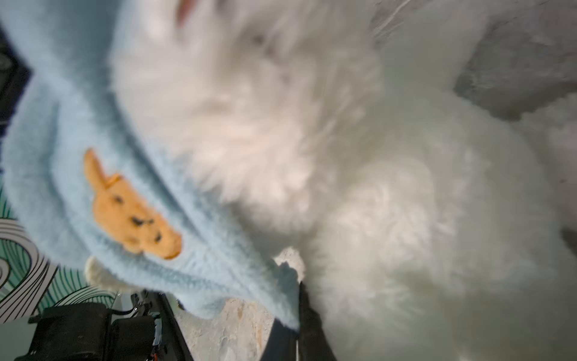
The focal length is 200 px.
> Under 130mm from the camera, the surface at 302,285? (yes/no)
Yes.
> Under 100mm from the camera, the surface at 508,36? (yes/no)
No.
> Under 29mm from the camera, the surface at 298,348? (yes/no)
No.
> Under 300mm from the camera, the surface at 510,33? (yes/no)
Yes.
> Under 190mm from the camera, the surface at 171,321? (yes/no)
No.
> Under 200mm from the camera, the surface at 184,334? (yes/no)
No.
